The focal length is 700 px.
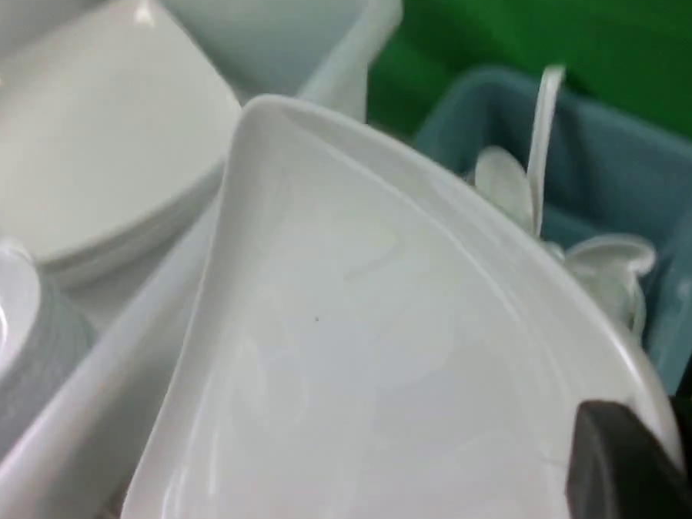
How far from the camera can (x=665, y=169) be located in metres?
0.491

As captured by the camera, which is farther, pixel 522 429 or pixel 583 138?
pixel 583 138

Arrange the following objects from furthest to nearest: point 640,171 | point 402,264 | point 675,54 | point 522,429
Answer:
point 640,171 → point 675,54 → point 402,264 → point 522,429

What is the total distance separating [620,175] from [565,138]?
49 mm

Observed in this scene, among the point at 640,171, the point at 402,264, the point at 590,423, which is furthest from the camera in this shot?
the point at 640,171

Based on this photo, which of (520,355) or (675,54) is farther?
(675,54)

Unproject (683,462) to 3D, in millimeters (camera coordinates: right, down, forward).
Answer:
(44, 27, 90)

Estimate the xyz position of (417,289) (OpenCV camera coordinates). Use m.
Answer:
(0.018, 0.007, 0.175)

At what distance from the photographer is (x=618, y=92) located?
486 mm

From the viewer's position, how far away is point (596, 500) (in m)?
0.085

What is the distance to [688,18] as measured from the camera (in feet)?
1.372

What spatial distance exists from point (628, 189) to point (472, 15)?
17.5cm

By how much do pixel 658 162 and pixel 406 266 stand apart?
38.2 cm

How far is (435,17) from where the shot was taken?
53.5 centimetres

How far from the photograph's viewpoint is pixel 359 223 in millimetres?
189

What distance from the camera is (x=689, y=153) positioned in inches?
18.63

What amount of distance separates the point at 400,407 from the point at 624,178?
0.406m

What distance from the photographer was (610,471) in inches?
3.35

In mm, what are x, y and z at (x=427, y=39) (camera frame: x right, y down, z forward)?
(65, -175, 554)

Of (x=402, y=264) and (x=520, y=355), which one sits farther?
(x=402, y=264)

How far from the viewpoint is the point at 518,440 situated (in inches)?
5.88

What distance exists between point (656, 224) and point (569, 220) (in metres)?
0.068

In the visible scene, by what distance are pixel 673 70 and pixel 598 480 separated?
17.05 inches
